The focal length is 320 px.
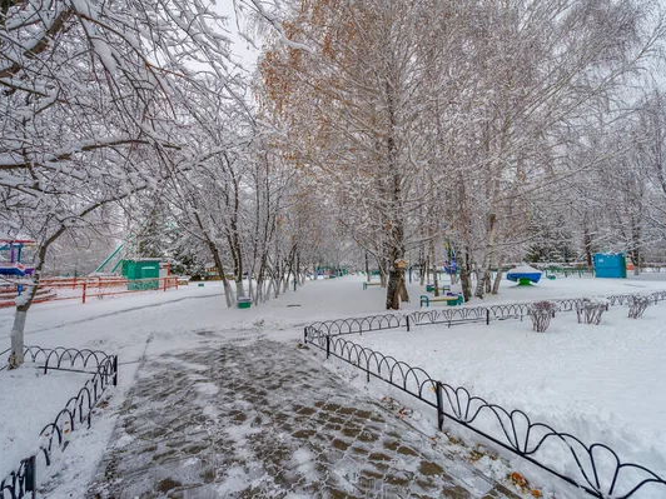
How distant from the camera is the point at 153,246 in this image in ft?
109

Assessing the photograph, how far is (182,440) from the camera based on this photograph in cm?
406

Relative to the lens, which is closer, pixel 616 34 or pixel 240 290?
pixel 616 34

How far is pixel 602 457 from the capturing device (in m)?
3.18

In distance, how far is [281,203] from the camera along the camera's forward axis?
57.5ft

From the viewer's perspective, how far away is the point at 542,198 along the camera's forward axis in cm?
1382

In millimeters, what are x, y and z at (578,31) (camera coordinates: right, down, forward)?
(8814, -7812, 11665)

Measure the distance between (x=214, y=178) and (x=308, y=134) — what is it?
7369 mm

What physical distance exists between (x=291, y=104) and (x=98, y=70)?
7.29 metres

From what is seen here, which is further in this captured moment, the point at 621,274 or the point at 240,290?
the point at 621,274

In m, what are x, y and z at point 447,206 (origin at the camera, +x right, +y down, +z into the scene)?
(4.36, -1.63, 12.36)

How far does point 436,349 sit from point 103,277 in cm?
3037

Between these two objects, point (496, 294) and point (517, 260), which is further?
point (517, 260)

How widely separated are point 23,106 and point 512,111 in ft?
45.6

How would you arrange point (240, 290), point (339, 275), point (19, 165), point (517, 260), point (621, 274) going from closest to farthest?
point (19, 165) < point (240, 290) < point (621, 274) < point (517, 260) < point (339, 275)

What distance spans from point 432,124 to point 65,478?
11.7 m

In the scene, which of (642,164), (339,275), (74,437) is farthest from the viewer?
(339,275)

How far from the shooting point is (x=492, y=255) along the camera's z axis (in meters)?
16.2

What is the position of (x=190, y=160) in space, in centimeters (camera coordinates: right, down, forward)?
(-170, -106, 384)

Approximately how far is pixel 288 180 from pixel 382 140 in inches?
257

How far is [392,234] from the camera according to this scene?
40.6 ft

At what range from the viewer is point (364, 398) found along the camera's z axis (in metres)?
5.29

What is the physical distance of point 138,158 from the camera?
5.24 metres
